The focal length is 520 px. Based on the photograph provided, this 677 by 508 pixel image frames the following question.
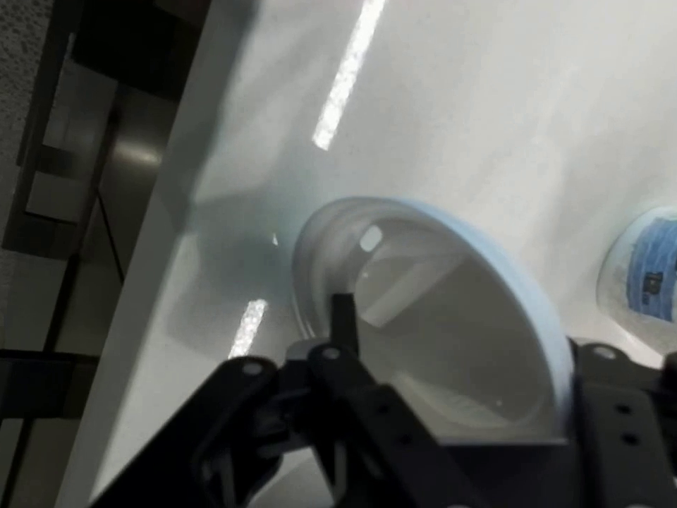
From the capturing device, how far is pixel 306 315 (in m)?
0.167

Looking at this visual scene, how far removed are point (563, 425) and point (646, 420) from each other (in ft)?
0.059

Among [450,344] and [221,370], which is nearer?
[221,370]

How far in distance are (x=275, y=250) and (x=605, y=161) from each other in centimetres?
14.4

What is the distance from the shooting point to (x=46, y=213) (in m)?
0.442

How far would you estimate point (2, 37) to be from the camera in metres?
0.790

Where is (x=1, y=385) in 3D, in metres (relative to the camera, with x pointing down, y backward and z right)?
(0.064, -0.252, -0.164)

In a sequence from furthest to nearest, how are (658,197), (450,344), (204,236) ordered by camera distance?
1. (658,197)
2. (450,344)
3. (204,236)

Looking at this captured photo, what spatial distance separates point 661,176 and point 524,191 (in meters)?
0.085

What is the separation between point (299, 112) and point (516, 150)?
86mm

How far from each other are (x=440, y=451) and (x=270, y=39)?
0.340 feet

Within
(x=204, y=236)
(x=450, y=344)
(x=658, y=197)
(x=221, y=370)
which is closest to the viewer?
(x=221, y=370)

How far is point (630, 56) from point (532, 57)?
4.9 cm

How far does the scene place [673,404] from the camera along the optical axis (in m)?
0.114

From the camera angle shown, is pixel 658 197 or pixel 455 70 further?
pixel 658 197

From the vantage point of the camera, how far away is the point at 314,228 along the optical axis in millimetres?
157

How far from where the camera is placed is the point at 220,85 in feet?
0.442

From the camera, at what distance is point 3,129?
83.7cm

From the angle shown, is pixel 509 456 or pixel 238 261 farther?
pixel 238 261

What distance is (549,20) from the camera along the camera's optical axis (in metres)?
0.169

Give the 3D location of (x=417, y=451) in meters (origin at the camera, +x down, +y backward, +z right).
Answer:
(0.032, -0.083, 0.013)

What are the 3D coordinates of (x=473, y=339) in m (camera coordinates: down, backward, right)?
(0.027, -0.165, 0.043)

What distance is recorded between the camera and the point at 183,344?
0.156m
